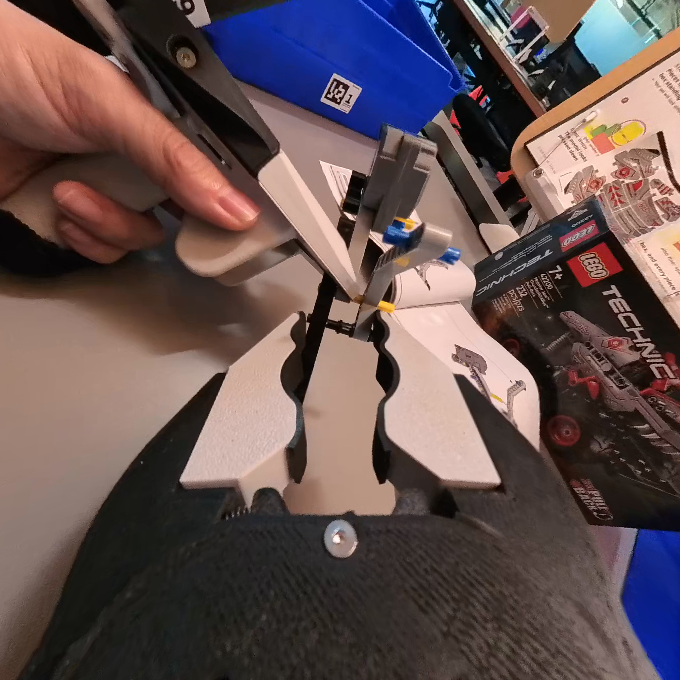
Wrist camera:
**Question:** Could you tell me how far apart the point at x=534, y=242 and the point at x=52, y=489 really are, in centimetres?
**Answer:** 43.4 cm.

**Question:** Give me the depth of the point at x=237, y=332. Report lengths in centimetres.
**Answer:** 17.9 cm.

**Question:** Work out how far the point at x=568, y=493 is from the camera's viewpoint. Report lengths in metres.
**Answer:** 0.060 m.

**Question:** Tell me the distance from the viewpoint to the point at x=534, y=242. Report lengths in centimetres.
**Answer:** 32.7 cm.

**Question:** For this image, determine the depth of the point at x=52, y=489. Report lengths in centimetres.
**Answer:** 11.2 cm.

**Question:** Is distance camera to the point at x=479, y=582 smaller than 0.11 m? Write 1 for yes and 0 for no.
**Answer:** 1

